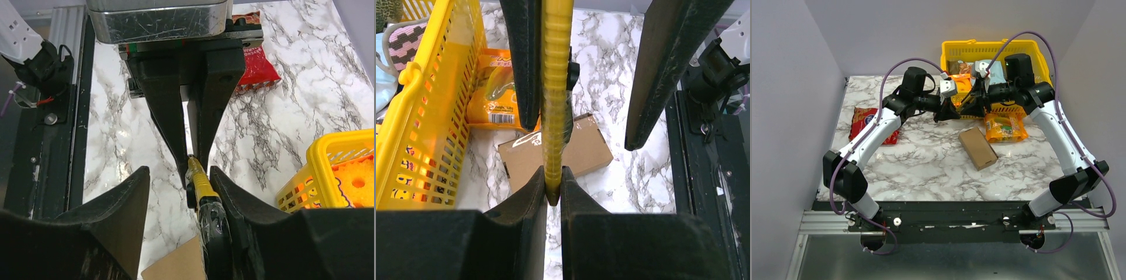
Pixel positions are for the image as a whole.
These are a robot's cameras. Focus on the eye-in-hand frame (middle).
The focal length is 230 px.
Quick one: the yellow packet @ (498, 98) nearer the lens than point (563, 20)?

no

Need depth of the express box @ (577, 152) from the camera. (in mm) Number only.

396

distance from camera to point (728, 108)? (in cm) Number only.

51

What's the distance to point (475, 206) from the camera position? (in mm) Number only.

404

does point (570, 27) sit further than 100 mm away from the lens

no

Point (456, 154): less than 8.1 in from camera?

no

